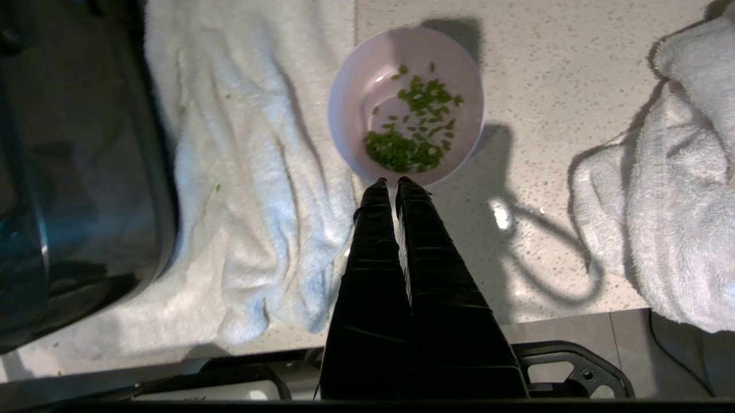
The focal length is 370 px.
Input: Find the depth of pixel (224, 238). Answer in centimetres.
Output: 34.8
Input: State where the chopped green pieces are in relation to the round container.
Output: Inside the bowl
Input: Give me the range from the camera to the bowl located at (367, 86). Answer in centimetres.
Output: 30.3
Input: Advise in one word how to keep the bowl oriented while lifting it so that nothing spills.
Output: Upright
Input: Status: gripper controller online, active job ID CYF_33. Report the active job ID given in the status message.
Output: The active job ID is CYF_33.
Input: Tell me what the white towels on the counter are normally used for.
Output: They are normally used for drying or wiping things.
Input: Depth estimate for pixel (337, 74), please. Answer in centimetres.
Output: 27.7
